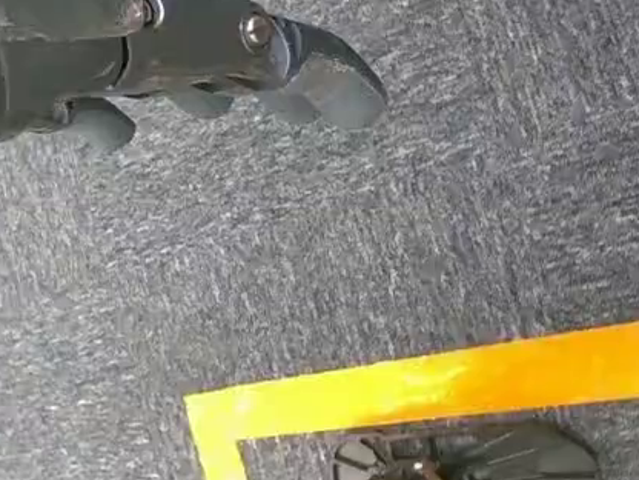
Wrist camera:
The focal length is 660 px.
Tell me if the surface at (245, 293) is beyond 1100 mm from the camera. No.
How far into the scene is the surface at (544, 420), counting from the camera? 525 mm.
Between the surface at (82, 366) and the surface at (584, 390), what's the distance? 514 mm.
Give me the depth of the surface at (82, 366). 726 mm.
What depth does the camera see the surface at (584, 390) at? 514 mm.
